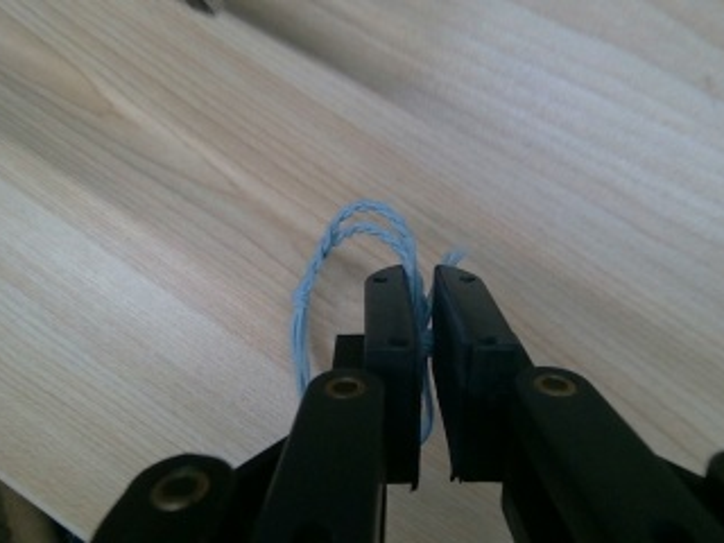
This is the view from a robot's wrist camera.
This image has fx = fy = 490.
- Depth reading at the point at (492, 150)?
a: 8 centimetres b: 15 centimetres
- b
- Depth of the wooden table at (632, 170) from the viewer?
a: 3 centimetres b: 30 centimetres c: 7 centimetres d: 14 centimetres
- d
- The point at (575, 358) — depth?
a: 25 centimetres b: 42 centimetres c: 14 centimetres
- c
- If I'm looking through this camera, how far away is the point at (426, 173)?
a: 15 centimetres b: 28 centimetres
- a
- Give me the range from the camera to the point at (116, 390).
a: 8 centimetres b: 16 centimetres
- b
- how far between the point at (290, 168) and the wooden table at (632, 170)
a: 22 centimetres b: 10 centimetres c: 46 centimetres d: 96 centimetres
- b
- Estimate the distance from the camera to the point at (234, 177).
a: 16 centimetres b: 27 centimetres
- a
